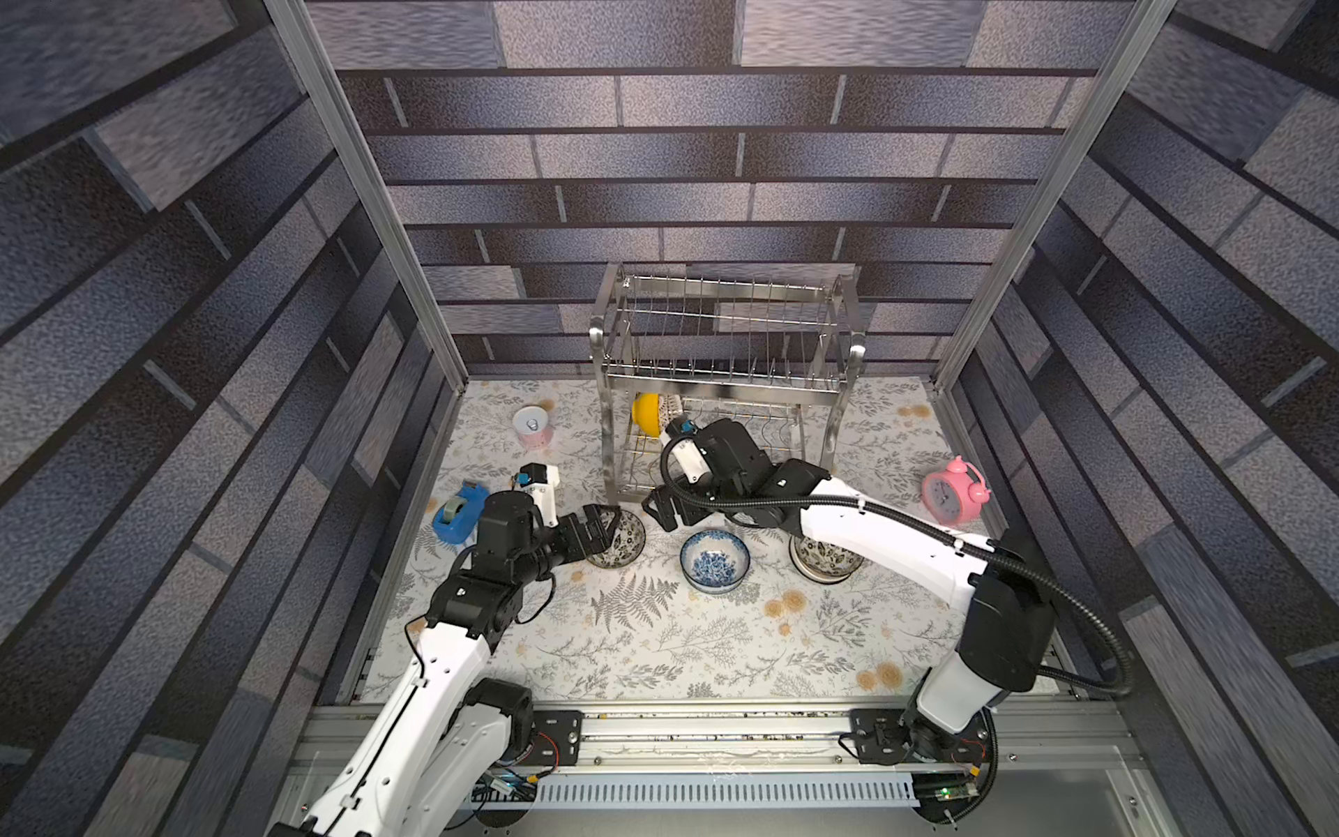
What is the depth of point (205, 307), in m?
0.589
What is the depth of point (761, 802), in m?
0.711
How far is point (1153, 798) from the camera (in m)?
0.717
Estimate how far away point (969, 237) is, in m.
1.002
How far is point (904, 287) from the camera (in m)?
1.091
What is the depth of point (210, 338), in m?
0.598
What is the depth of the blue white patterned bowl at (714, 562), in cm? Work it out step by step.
Actual size ≈ 12.0 cm
Endpoints: (680, 562), (749, 562)
Size in the image = 749 − 680 = 69 px
Focal length ≈ 510 px
Depth = focal length × actual size / size in the image = 510 × 12.0 / 69 = 88.7 cm
